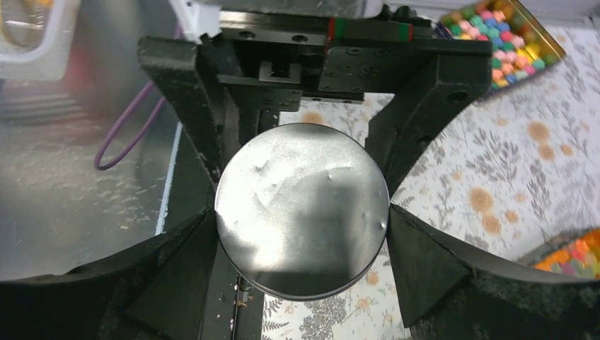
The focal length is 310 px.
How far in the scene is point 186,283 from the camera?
10.6cm

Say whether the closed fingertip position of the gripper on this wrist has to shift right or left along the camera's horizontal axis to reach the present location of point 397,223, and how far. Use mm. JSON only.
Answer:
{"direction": "right", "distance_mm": 40}

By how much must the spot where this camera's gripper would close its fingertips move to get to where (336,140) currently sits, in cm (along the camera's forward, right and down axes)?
(0.2, 1.7, -3.5)

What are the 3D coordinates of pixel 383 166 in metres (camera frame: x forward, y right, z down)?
(0.158, 0.042, -0.003)

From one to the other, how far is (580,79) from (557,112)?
99 millimetres

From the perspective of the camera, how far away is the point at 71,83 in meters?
0.526

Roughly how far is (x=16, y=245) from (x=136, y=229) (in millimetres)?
168

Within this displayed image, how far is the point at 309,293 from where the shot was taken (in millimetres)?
130

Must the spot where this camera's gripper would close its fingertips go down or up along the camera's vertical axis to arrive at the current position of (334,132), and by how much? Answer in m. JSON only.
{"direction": "up", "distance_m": 0.039}

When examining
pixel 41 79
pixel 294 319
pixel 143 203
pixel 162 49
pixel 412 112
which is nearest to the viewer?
pixel 162 49

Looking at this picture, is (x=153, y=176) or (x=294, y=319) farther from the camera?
(x=153, y=176)

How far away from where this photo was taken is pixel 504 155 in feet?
1.709

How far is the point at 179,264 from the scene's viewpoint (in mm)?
101

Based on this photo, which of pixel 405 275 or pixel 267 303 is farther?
pixel 267 303

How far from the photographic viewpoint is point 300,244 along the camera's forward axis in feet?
0.446

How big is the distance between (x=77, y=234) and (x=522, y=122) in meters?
0.755

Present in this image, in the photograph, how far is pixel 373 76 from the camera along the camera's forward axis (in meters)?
0.133

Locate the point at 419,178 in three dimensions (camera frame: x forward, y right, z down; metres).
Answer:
(0.500, 0.190, 0.009)

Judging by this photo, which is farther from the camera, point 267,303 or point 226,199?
point 267,303

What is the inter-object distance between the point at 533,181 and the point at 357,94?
0.480 meters

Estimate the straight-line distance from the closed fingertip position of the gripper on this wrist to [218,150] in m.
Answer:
0.050

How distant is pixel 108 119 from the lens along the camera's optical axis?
0.507m

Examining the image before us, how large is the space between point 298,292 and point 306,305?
33.1 centimetres

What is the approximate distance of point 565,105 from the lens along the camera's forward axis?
55.9 centimetres

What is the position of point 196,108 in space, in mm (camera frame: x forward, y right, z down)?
(129, -45, -28)

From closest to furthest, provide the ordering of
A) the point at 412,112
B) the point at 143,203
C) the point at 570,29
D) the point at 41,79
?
the point at 412,112 < the point at 143,203 < the point at 41,79 < the point at 570,29

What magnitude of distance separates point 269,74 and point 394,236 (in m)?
0.098
